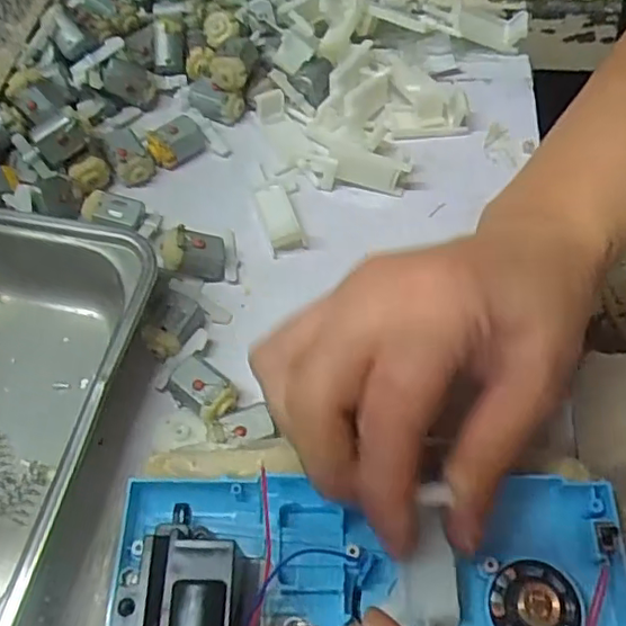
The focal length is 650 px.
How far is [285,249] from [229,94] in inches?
3.71

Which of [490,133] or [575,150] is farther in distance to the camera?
[490,133]

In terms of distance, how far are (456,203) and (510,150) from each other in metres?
0.048

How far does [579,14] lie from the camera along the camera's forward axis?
0.391 metres

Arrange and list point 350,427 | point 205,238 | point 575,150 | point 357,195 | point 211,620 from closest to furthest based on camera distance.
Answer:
point 211,620, point 350,427, point 575,150, point 205,238, point 357,195

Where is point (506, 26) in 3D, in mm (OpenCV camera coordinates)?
(111, -164, 377)

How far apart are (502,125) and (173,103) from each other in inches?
7.07

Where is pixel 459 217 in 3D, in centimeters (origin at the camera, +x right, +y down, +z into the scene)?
(7.3, -4.7, 32.5)

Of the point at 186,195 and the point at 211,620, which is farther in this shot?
the point at 186,195

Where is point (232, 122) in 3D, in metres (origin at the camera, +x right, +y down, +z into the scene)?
(-0.044, -0.104, 0.356)

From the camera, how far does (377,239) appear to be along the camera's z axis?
324 mm

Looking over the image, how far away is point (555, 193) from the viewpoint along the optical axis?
24.6cm

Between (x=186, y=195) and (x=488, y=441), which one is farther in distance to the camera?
(x=186, y=195)

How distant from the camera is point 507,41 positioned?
0.376m

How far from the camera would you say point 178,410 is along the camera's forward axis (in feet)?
0.909

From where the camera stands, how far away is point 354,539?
0.728 ft

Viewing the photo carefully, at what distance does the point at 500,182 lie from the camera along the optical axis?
1.108 ft

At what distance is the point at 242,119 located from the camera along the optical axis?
1.179 feet

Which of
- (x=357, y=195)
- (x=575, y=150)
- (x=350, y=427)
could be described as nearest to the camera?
(x=350, y=427)

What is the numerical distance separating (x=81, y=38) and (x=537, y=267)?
0.260 metres

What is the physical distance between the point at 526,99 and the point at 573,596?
265mm

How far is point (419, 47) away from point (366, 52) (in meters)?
0.030

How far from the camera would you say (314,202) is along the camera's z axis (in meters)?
0.333
